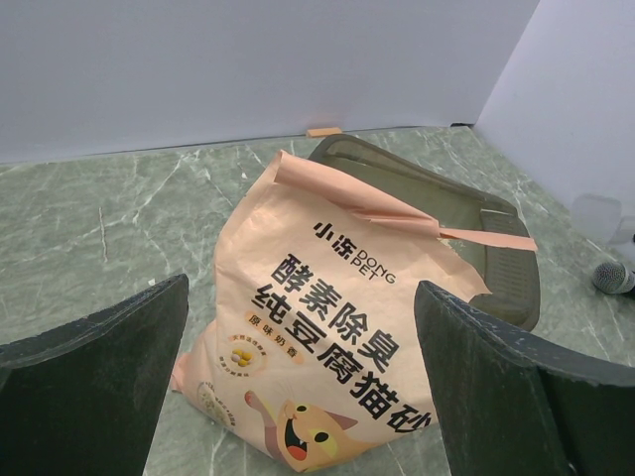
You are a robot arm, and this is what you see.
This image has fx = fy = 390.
### Looking at this photo, is point (x=26, y=418) or point (x=563, y=111) farther from where the picture was taken?
point (x=563, y=111)

### What's the camera depth reading for point (x=366, y=64) (m)? Digits only.
0.75

### ok so point (x=143, y=234) and point (x=484, y=430), which one is further away from the camera in this shot
point (x=143, y=234)

### Guess how far point (x=460, y=108) is from the lens. (in m) Digits only.
0.93

### camera to point (x=16, y=204) distance pls
(in m) Digits only.
0.52

